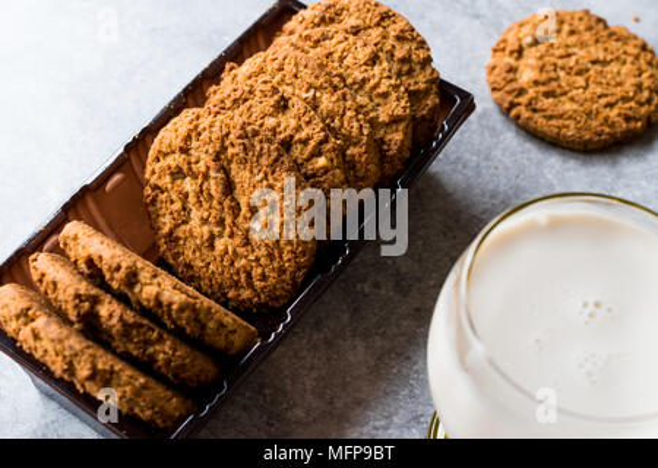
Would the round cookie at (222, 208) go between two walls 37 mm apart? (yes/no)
no
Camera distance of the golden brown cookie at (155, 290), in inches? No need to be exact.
about 14 in
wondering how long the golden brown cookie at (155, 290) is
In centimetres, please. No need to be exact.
about 7 cm
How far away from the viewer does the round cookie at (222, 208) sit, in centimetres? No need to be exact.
about 40 cm
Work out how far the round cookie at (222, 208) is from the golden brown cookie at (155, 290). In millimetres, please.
about 46 mm
